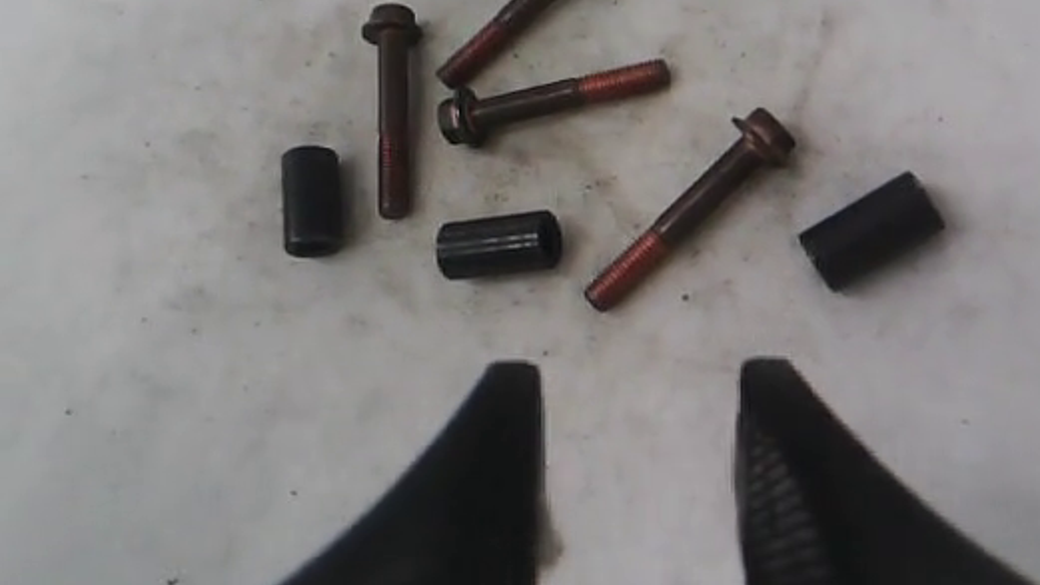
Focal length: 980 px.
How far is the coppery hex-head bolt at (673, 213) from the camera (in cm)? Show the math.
Actual span ≈ 7.1 cm
Edge pixels: (593, 281), (781, 123)
Span in pixels = sqrt((781 - 593)^2 + (281 - 123)^2) = 246 px
Distance from the camera = focal length * actual span / span in pixels = 980 * 7.1 / 246 = 28.3 cm
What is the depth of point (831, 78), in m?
0.287
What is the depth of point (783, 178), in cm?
28.1
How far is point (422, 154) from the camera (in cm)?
32.8
